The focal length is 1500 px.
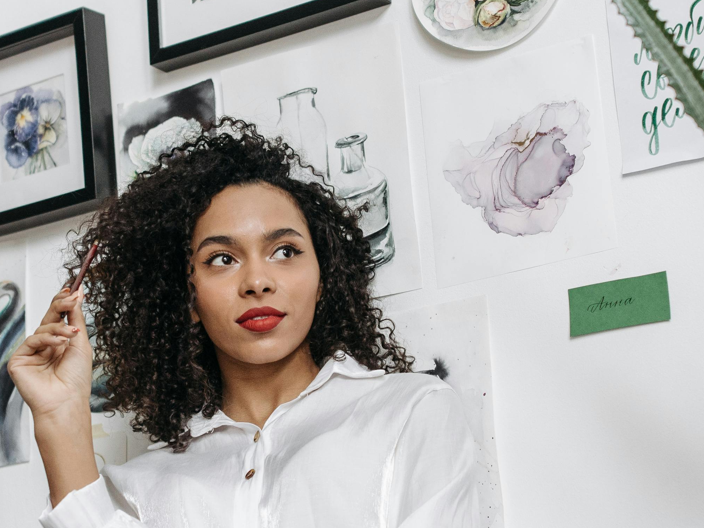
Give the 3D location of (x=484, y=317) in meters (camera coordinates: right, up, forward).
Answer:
(0.14, -0.06, 1.64)

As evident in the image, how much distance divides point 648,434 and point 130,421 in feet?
2.06

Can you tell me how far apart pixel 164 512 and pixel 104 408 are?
0.76 ft

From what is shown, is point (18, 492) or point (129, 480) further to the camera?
point (18, 492)

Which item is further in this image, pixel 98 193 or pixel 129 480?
pixel 98 193

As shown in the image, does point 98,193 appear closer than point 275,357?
No

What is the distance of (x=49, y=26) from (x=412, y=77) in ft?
1.75

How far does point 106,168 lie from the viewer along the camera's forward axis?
6.24 feet

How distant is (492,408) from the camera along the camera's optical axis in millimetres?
1613

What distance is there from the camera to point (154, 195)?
166 cm

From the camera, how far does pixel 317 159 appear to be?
1.78 meters

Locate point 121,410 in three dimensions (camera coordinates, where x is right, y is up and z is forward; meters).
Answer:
(-0.26, -0.16, 1.65)

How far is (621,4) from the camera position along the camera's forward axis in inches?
48.5

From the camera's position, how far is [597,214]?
1.59 meters

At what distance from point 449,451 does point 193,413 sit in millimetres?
310

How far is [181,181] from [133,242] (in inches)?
3.5

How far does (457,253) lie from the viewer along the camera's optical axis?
1664 mm

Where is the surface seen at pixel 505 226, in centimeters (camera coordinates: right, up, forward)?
(17, 4, 164)

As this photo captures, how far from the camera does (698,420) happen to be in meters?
1.51

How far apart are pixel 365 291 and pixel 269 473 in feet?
0.79

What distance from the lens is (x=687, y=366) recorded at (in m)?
1.52
